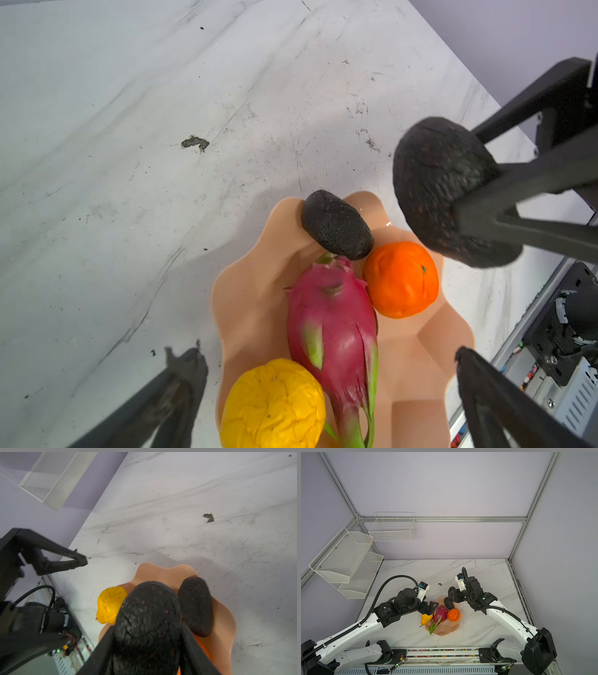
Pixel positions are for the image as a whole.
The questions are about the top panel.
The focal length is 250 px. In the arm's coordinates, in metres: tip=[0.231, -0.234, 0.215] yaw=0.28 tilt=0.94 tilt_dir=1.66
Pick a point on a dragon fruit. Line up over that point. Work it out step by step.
Dragon fruit: at (330, 322)
Where the gripper would land: (293, 358)
Gap right in the picture: about 0.028 m
Gap up in the picture: about 0.024 m
Picture right, in the arm's axes = (cos(yaw), sin(yaw)) = (cos(0.28), sin(0.28)) = (0.961, 0.276)
Picture up, in the arm's axes = (-sin(yaw), cos(yaw)) = (-0.276, 0.961)
Move = gap right * picture right + gap up * picture up = 0.028 * (0.961, 0.276) + 0.024 * (-0.276, 0.961) = (0.020, 0.031) m
Target = tip + move = (0.231, -0.234) + (0.020, 0.031) = (0.251, -0.203) m
Length of the move = sqrt(0.020^2 + 0.031^2) = 0.037 m
Lined up already (within 0.02 m)? 0.037 >= 0.02, so no
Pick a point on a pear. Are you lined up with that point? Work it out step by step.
Pear: at (273, 404)
Where the gripper would land: (293, 358)
Gap right in the picture: about -0.014 m
Gap up in the picture: about -0.023 m
Picture right, in the arm's axes = (cos(yaw), sin(yaw)) = (cos(0.28), sin(0.28)) = (0.961, 0.276)
Picture up, in the arm's axes = (-sin(yaw), cos(yaw)) = (-0.276, 0.961)
Move = gap right * picture right + gap up * picture up = -0.014 * (0.961, 0.276) + (-0.023) * (-0.276, 0.961) = (-0.007, -0.026) m
Target = tip + move = (0.231, -0.234) + (-0.007, -0.026) = (0.224, -0.260) m
Length of the move = sqrt((-0.007)^2 + (-0.026)^2) = 0.027 m
Lined up (within 0.02 m)? 0.027 >= 0.02, so no
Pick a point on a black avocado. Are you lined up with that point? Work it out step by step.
Black avocado: at (439, 186)
Where the gripper would land: (293, 358)
Gap right in the picture: about 0.047 m
Gap up in the picture: about 0.069 m
Picture right, in the arm's axes = (cos(yaw), sin(yaw)) = (cos(0.28), sin(0.28)) = (0.961, 0.276)
Picture up, in the arm's axes = (-sin(yaw), cos(yaw)) = (-0.276, 0.961)
Move = gap right * picture right + gap up * picture up = 0.047 * (0.961, 0.276) + 0.069 * (-0.276, 0.961) = (0.026, 0.079) m
Target = tip + move = (0.231, -0.234) + (0.026, 0.079) = (0.257, -0.155) m
Length of the move = sqrt(0.026^2 + 0.079^2) = 0.083 m
Lined up (within 0.02 m)? 0.083 >= 0.02, so no
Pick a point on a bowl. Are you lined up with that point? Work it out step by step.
Bowl: at (253, 295)
Where the gripper would land: (293, 358)
Gap right in the picture: about -0.037 m
Gap up in the picture: about 0.051 m
Picture right, in the arm's axes = (cos(yaw), sin(yaw)) = (cos(0.28), sin(0.28)) = (0.961, 0.276)
Picture up, in the arm's axes = (-sin(yaw), cos(yaw)) = (-0.276, 0.961)
Move = gap right * picture right + gap up * picture up = -0.037 * (0.961, 0.276) + 0.051 * (-0.276, 0.961) = (-0.050, 0.039) m
Target = tip + move = (0.231, -0.234) + (-0.050, 0.039) = (0.181, -0.195) m
Length of the move = sqrt((-0.050)^2 + 0.039^2) = 0.063 m
Lined up (within 0.02 m)? 0.063 >= 0.02, so no
